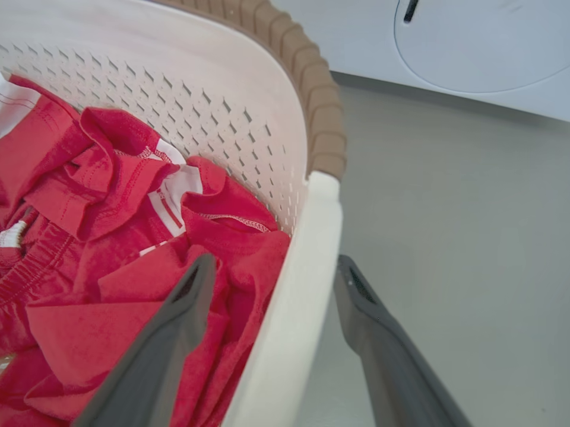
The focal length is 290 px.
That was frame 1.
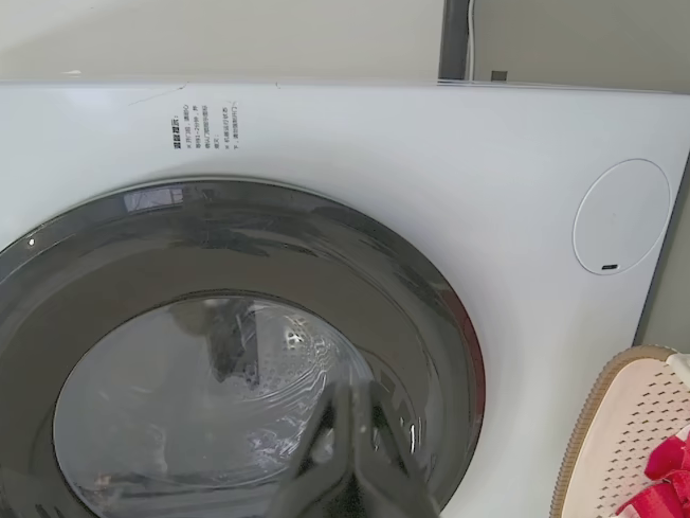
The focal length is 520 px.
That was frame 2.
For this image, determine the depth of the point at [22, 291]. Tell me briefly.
34.5 centimetres.
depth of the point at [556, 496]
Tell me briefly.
Approximately 48.1 centimetres.
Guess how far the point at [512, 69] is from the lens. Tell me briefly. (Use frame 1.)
That's 17.3 centimetres.
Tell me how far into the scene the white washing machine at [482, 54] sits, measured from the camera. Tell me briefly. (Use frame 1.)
17.3 centimetres, roughly.
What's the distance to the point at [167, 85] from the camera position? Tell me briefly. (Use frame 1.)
Depth: 14.8 centimetres.
